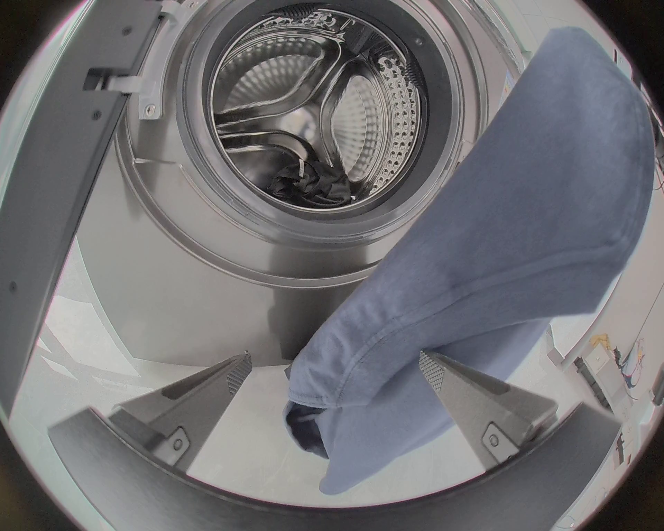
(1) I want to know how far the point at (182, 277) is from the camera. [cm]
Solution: 16.8 centimeters
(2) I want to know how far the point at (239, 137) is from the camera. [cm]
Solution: 32.7 centimeters
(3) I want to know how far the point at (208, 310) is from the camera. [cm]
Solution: 20.6 centimeters
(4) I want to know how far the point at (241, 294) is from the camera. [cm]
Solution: 21.0 centimeters
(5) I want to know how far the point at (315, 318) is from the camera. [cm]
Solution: 28.5 centimeters
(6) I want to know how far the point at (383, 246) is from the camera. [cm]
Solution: 25.2 centimeters
